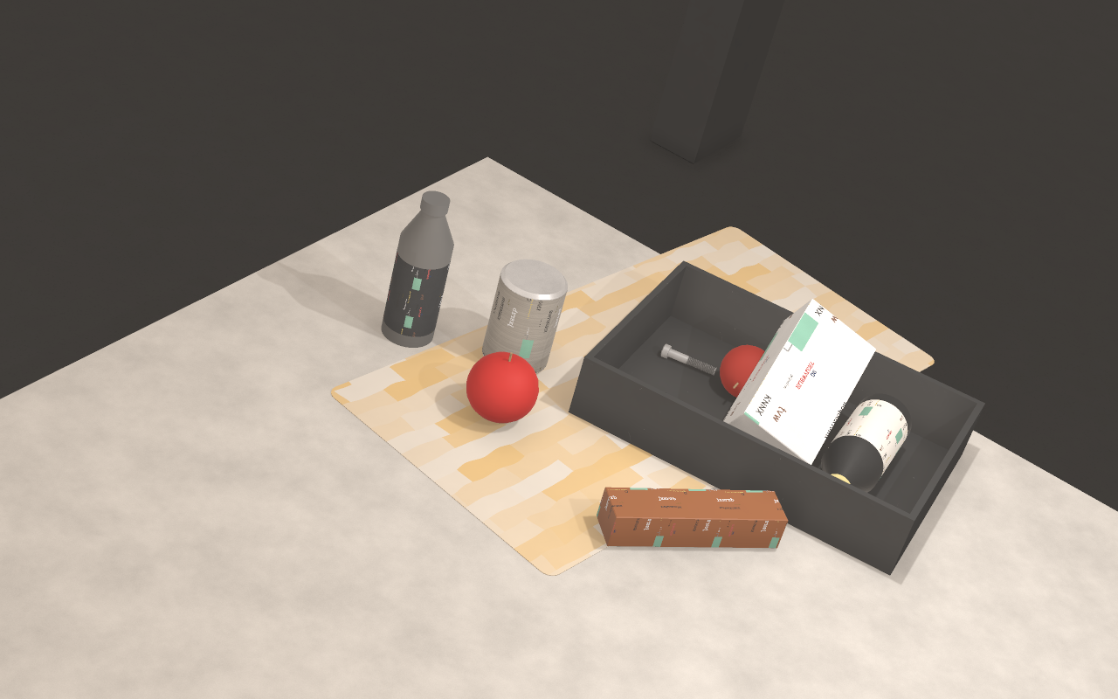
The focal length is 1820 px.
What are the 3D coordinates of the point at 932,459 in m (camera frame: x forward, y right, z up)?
(2.033, 0.418, -0.123)

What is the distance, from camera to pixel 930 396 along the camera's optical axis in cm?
203.5

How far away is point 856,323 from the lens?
2.235 meters

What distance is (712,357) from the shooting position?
82.59 inches

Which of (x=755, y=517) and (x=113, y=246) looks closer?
(x=755, y=517)

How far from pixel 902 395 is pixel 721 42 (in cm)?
195.7

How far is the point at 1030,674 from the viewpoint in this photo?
5.846 feet

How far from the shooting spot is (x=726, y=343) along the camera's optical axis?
212.8 centimetres

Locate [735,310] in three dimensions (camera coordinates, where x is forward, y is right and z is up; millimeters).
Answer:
(2105, 205, 45)

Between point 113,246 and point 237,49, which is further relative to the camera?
point 237,49

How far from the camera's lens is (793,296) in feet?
7.393

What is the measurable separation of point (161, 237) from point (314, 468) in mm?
1666

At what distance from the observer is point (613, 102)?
4.194 metres

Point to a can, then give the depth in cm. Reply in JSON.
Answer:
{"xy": [526, 311], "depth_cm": 193.4}

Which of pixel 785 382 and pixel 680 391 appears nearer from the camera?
pixel 785 382

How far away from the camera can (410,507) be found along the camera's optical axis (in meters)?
1.775

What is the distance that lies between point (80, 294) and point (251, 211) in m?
0.442

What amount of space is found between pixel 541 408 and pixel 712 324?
0.922 feet
